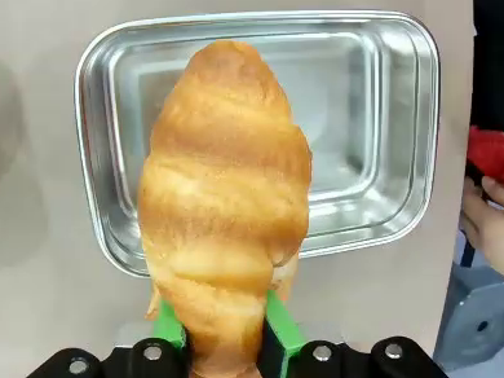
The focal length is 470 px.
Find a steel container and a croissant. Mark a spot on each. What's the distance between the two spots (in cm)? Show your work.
Steel container: pixel (419, 143), depth: about 25.1 cm
Croissant: pixel (222, 194), depth: about 11.6 cm
Difference in the image plane: about 11.5 cm
Depth difference = 25.1 - 11.6 = 13.5 cm
Total distance = sqrt(difference in the image plane^2 + depth difference^2) = sqrt(11.5^2 + 13.5^2) = 17.7 cm
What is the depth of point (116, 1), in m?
0.243
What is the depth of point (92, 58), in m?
0.203
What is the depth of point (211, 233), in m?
0.116
